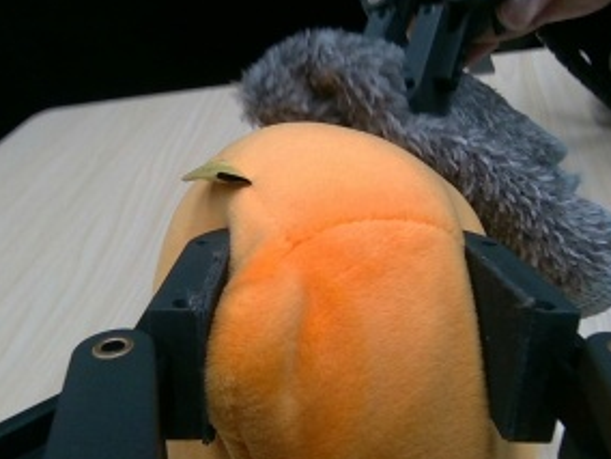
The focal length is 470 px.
Input: Compute the depth of the plush near 349,330 in camera coordinates.
(A) 3.1 inches
(B) 0.7 inches
(C) 1.5 inches
(D) 6.8 inches
Output: (A) 3.1 inches
Input: Compute the depth of the spot at pixel 265,296 in camera coordinates.
(A) 1.4 inches
(B) 6.9 inches
(C) 3.1 inches
(D) 15.1 inches
Output: (C) 3.1 inches
Input: Compute the depth of the spot at pixel 194,268 in camera coordinates.
(A) 6.8 inches
(B) 3.3 inches
Output: (B) 3.3 inches
Input: Compute the depth of the spot at pixel 459,167 in camera coordinates.
(A) 11.8 inches
(B) 5.5 inches
Output: (B) 5.5 inches
Input: Compute the depth of the spot at pixel 526,294 in camera coordinates.
(A) 1.4 inches
(B) 2.9 inches
Output: (B) 2.9 inches
Input: Compute the depth of the spot at pixel 175,115 in camera coordinates.
(A) 67.6 inches
(B) 18.7 inches
(C) 35.6 inches
(D) 9.9 inches
Output: (B) 18.7 inches
